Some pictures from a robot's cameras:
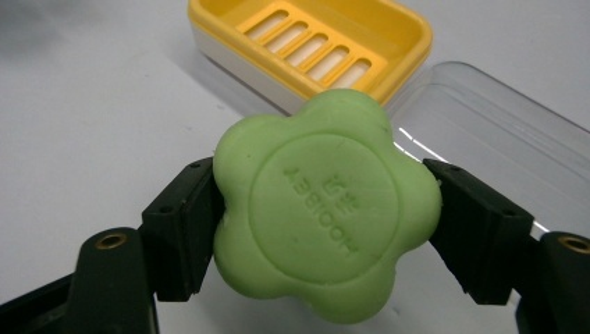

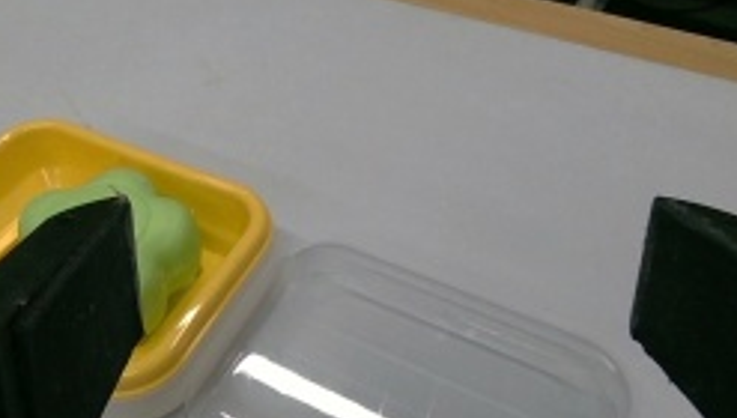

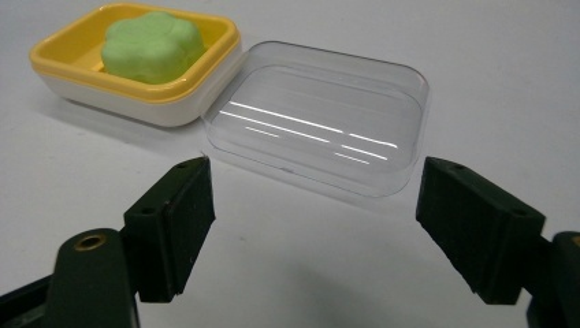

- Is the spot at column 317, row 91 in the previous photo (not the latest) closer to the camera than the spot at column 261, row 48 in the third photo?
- nope
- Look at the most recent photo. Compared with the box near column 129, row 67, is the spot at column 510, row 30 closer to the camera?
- nope
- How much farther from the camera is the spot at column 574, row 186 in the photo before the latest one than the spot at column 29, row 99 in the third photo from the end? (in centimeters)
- 13.1 cm
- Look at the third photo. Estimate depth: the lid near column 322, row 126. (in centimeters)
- 19.5 cm
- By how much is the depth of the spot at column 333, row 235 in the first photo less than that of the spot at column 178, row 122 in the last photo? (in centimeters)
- 11.6 cm
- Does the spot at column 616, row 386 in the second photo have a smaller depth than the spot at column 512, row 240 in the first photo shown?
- nope
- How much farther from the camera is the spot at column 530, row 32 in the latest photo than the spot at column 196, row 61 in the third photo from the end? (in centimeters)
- 6.1 cm
